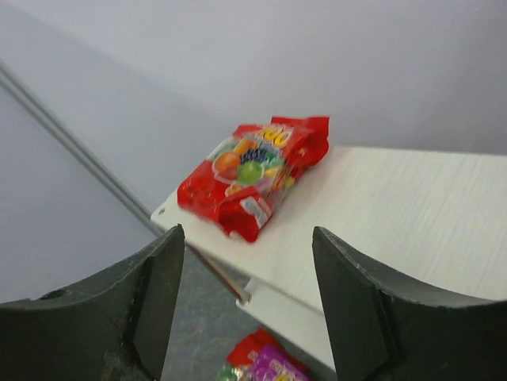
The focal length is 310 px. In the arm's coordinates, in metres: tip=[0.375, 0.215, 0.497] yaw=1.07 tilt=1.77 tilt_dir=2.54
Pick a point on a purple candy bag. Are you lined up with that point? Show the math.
Purple candy bag: at (272, 367)
Going straight down, the gripper lands at: (335, 352)
Offset right in the image ≈ -0.164 m
Offset up in the image ≈ 0.120 m (measured in the arm's xy plane; from this camera angle, the point appears below the landing spot)
Image right, in the arm's axes = (cos(yaw), sin(yaw)) = (cos(1.07), sin(1.07)) = (0.480, 0.877)
Image up, in the arm's axes = (-sin(yaw), cos(yaw)) = (-0.877, 0.480)
Move = offset right · image right + offset up · image up = -0.164 · (0.480, 0.877) + 0.120 · (-0.877, 0.480) = (-0.184, -0.086) m
New position = tip + move = (0.375, 0.215) + (-0.184, -0.086) = (0.191, 0.129) m
Length of the move = √((-0.184)² + (-0.086)²) = 0.203 m
Lined up (within 0.02 m)? 0.203 ≥ 0.02, so no
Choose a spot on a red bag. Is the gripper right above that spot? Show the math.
Red bag: at (236, 188)
Going straight down, the gripper lands at: (335, 352)
Offset right in the image ≈ -0.060 m
Offset up in the image ≈ 0.174 m
Image right, in the arm's axes = (cos(yaw), sin(yaw)) = (cos(1.07), sin(1.07)) = (0.480, 0.877)
Image up, in the arm's axes = (-sin(yaw), cos(yaw)) = (-0.877, 0.480)
Move = offset right · image right + offset up · image up = -0.060 · (0.480, 0.877) + 0.174 · (-0.877, 0.480) = (-0.181, 0.031) m
New position = tip + move = (0.375, 0.215) + (-0.181, 0.031) = (0.194, 0.246) m
Length of the move = √((-0.181)² + 0.031²) = 0.184 m
Lined up (within 0.02 m)? 0.184 ≥ 0.02, so no
